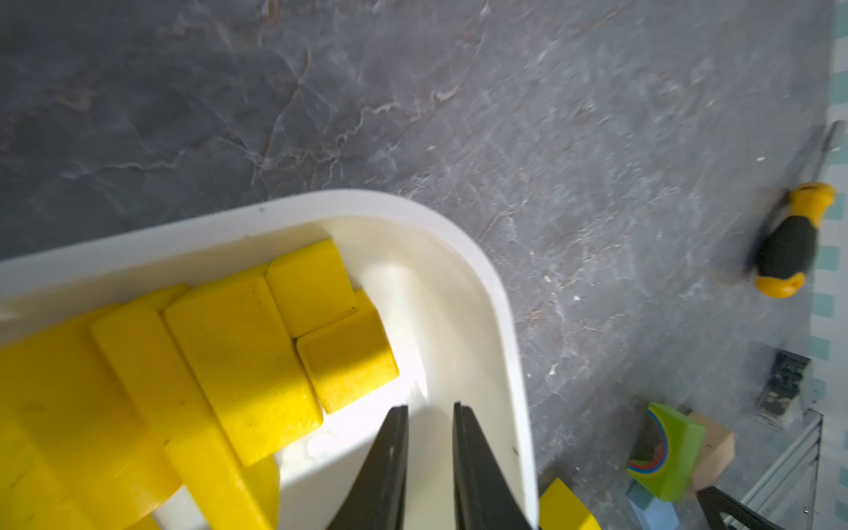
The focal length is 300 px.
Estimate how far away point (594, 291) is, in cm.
19.7
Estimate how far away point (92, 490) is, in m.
0.09
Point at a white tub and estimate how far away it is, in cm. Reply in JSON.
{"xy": [486, 284], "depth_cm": 8.8}
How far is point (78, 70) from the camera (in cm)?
9.4
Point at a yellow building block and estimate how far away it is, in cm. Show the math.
Pixel: (239, 362)
Edges: (209, 283), (289, 443)
Size in the image = √((289 - 209)² + (443 - 283)²) = 179 px
True size ≈ 5.9 cm
Distance = focal length × true size / size in the image = 300 × 5.9 / 179 = 9.9 cm
